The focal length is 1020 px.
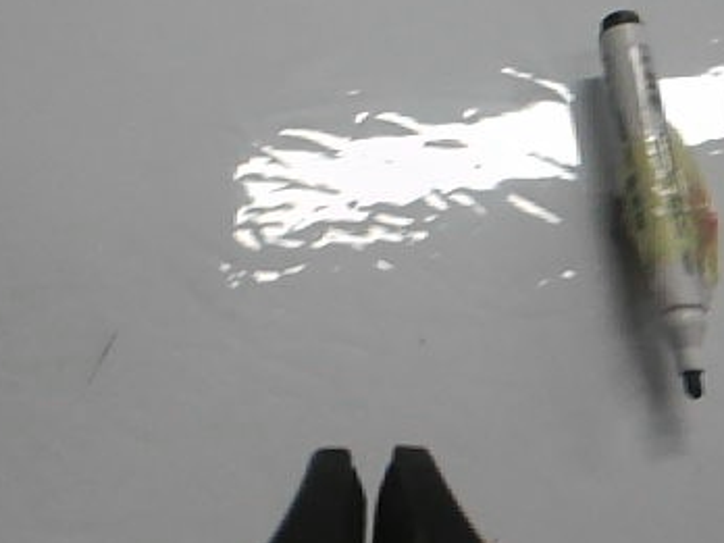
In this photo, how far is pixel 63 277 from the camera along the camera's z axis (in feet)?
1.026

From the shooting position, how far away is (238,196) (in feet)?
1.068

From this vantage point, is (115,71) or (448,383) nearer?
(448,383)

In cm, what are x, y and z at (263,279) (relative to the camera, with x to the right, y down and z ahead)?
(-3.0, 0.3, 31.6)

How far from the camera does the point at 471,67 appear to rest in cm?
34.9

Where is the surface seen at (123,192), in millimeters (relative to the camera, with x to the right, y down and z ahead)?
(-75, -25, 324)

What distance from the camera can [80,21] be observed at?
345 mm

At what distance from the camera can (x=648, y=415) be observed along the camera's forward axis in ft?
1.016

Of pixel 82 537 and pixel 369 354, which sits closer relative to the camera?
pixel 82 537

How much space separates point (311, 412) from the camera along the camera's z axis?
30.3cm

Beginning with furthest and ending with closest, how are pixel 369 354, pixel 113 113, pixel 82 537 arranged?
pixel 113 113 > pixel 369 354 > pixel 82 537

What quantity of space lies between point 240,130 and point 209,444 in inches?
4.04

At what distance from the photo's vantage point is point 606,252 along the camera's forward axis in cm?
32.8

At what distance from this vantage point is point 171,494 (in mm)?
293

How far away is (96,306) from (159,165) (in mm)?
50

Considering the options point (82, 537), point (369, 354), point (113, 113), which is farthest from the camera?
point (113, 113)

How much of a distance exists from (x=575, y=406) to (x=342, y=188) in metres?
0.099

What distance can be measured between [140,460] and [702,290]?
17.0 cm

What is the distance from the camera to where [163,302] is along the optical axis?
31.2cm

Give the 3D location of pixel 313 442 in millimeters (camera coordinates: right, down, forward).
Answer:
(-14, 49, 300)

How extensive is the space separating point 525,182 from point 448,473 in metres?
0.099

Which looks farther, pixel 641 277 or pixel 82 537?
pixel 641 277

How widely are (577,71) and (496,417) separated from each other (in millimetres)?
126
